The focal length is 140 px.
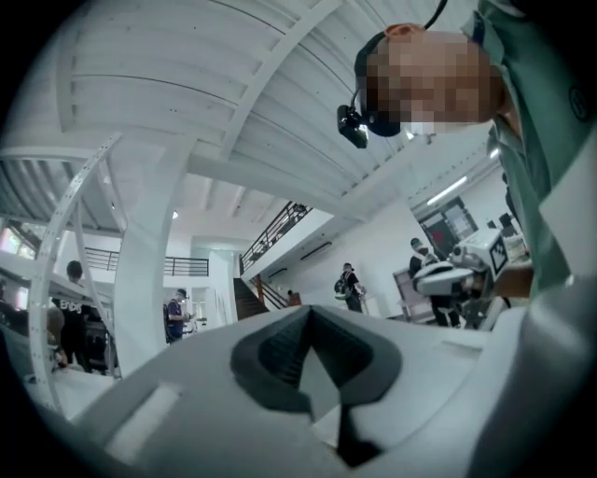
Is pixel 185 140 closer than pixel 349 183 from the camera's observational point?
Yes

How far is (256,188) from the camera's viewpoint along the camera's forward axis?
152.5cm

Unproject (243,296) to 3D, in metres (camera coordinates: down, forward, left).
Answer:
(1.872, 4.078, 1.868)

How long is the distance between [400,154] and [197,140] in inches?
101.35

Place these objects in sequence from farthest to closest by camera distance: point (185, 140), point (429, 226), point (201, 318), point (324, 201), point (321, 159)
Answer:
point (429, 226), point (201, 318), point (324, 201), point (321, 159), point (185, 140)

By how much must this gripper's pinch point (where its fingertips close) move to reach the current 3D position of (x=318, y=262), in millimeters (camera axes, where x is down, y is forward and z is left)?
(701, 3995, -452)

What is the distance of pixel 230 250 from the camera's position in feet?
22.448

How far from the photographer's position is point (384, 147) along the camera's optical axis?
63.64 inches

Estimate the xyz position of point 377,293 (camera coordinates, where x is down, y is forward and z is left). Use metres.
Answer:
(1.268, 2.837, -1.670)

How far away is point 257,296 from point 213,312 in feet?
4.915

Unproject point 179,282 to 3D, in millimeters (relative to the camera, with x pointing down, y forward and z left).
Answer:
(1604, 3939, 4381)

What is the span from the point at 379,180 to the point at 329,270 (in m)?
2.629

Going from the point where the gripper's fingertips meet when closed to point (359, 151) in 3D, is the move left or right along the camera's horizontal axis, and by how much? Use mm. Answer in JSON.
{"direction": "right", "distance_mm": 751}

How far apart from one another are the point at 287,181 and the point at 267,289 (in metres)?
3.607

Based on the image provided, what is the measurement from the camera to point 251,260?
5.291 meters

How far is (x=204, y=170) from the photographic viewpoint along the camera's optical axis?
3.695 ft

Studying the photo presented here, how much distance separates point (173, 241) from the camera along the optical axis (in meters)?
4.381

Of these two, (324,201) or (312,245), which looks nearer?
(324,201)

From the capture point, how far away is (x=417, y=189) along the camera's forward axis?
270.7 cm

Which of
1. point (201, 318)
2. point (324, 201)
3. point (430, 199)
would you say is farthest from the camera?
point (201, 318)

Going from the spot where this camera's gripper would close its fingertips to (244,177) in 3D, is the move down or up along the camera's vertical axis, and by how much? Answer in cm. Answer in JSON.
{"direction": "up", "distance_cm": 68.2}

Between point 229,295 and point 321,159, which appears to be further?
point 229,295

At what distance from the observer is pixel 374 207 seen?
9.828ft

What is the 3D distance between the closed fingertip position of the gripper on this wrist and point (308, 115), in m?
1.616

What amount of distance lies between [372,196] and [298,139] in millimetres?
1900

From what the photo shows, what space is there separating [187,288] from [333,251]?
203.64 inches

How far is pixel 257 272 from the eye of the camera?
4343 mm
